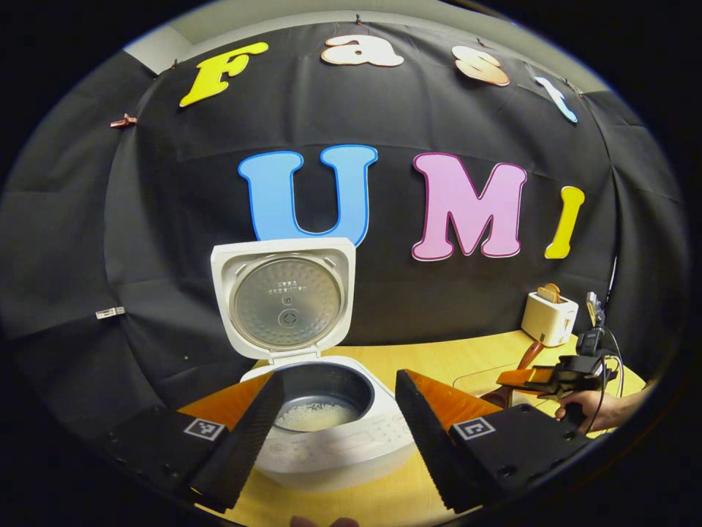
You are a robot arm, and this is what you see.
further back: the spot at pixel (x=175, y=295) or the spot at pixel (x=358, y=133): spot at pixel (x=175, y=295)
closer to viewer the spot at pixel (x=456, y=386) vs the open cooker at (x=318, y=410): open cooker at (x=318, y=410)
excess range of the spot at pixel (x=360, y=321) relative to the spot at pixel (x=224, y=250) (inches): 13.7
estimated depth of the spot at pixel (x=478, y=135) (inches): 18.5
d(the spot at pixel (x=456, y=386), the spot at pixel (x=204, y=192)) (inches): 34.4
the spot at pixel (x=204, y=192) z distance from camera (inches): 19.9
